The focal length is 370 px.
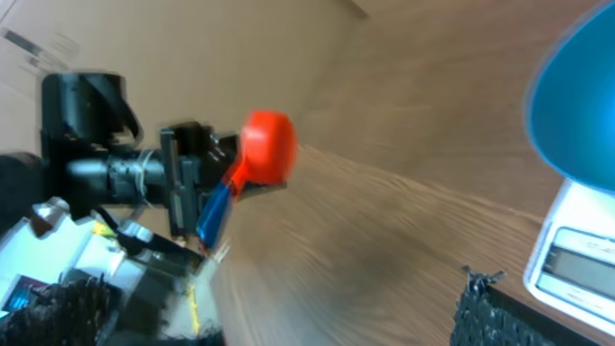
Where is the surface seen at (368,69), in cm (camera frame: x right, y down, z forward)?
(13.0, -22.2, 78.5)

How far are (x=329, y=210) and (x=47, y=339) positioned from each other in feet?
1.89

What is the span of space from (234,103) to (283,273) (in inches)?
16.94

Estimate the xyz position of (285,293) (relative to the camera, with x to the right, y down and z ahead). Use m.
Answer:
(-0.038, 0.203, 0.620)

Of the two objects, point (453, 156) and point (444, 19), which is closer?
point (453, 156)

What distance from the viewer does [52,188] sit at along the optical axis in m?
0.30

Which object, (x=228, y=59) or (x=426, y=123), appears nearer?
(x=426, y=123)

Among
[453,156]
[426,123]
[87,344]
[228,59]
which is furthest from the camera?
[228,59]

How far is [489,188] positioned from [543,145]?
0.473ft

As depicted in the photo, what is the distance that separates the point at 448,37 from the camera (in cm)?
60.1

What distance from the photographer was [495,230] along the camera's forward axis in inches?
14.79

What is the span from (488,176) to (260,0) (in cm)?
67.8

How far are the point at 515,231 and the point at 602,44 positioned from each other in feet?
0.56

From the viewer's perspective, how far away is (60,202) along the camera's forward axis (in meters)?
0.32

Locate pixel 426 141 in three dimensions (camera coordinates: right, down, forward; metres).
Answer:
(0.166, -0.045, 0.525)

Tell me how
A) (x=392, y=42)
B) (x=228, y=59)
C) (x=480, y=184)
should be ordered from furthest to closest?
1. (x=228, y=59)
2. (x=392, y=42)
3. (x=480, y=184)

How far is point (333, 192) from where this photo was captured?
65.8 cm

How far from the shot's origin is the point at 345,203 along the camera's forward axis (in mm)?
610

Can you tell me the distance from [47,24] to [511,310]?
0.87m

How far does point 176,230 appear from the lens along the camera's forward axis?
30.9 cm

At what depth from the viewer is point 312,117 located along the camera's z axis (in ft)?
2.98

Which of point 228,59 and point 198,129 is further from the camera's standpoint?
point 228,59

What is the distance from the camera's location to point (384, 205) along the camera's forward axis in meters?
0.53
